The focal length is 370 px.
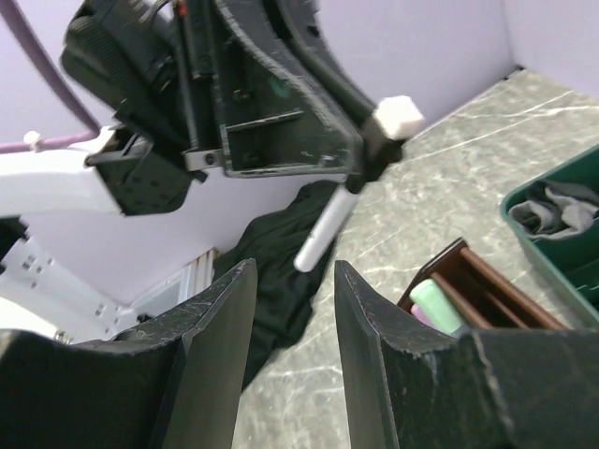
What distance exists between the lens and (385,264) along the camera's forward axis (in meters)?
0.535

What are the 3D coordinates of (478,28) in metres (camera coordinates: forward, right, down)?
(0.636, 0.301, -0.339)

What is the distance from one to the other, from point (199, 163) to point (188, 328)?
0.122 meters

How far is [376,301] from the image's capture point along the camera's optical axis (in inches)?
3.89

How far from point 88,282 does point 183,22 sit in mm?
838

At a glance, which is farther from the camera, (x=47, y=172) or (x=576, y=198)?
(x=576, y=198)

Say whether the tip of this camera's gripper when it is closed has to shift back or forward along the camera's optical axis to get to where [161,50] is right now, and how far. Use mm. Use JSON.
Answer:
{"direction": "forward", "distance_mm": 80}

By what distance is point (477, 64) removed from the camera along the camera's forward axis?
674mm

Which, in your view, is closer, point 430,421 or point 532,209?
point 430,421

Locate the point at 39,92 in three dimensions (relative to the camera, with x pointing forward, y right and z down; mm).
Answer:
(583, -427, -209)

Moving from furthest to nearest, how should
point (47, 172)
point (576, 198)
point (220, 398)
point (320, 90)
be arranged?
point (576, 198) → point (47, 172) → point (320, 90) → point (220, 398)

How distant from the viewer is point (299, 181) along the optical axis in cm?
77.2

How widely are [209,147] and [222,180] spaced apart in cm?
56.4

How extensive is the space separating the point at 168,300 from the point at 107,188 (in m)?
0.566

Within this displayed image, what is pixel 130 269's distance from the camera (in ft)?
2.766

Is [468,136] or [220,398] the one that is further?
[468,136]

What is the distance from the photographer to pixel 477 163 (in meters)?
0.556

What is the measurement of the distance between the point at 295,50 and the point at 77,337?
483mm

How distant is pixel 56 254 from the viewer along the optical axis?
2.587 ft

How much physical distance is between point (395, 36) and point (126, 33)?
52.2 cm

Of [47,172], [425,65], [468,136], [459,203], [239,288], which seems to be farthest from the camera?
[425,65]

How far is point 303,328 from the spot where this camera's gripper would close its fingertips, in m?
0.412

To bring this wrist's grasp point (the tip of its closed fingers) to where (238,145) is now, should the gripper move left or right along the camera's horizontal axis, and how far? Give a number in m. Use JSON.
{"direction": "left", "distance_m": 0.028}

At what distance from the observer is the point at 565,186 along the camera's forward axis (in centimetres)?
36.8

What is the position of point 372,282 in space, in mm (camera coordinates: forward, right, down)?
(526, 93, 86)

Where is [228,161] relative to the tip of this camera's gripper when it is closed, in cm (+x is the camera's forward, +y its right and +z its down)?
(3.4, -3.3, -4.9)

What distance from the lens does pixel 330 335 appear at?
510mm
